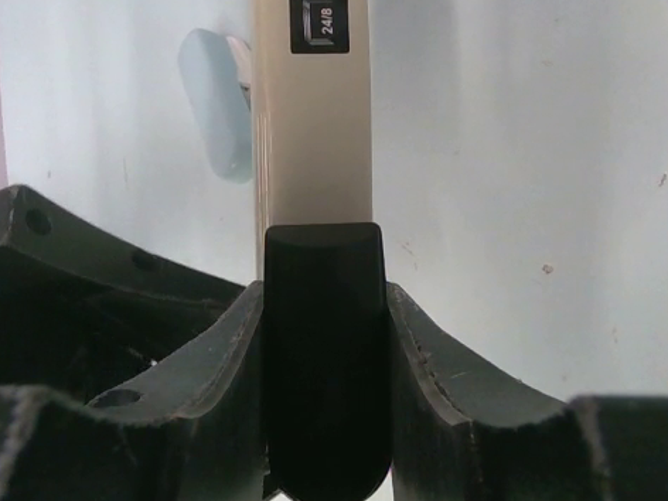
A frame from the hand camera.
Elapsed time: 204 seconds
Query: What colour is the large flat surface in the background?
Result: The surface is a whitish grey.
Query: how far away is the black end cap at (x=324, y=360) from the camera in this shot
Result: 11.8 cm
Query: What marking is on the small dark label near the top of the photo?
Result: It has "24/8" printed in light characters.
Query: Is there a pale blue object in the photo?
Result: Yes, there is.
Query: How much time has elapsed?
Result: 204 seconds
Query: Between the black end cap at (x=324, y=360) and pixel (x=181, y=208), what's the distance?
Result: 31.5 cm
